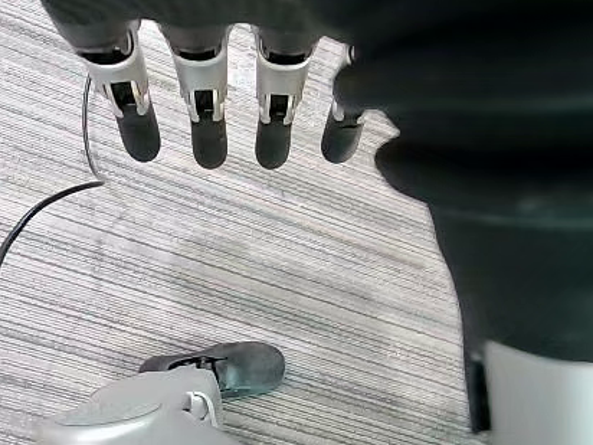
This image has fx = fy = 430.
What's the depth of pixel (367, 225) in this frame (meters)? 0.640 meters.
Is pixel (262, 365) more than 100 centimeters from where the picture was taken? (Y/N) N.
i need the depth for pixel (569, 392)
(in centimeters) 5.4 centimeters.
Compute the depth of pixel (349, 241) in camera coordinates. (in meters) 0.626 meters.
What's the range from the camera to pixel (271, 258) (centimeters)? 58.6 centimeters.
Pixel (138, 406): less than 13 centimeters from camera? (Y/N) N.
